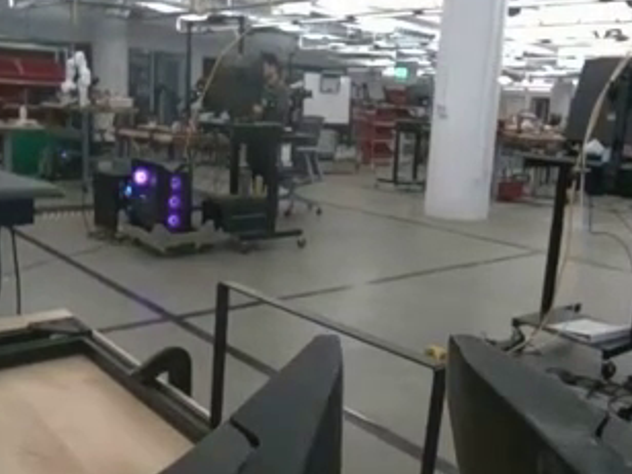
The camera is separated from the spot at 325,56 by 6.09 meters.
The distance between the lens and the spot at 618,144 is 2.91 meters.
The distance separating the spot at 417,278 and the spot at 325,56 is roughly 2.63 meters.
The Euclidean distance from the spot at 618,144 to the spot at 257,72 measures 2.94 meters.
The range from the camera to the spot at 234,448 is 0.07 meters.
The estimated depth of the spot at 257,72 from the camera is 5.10 meters.
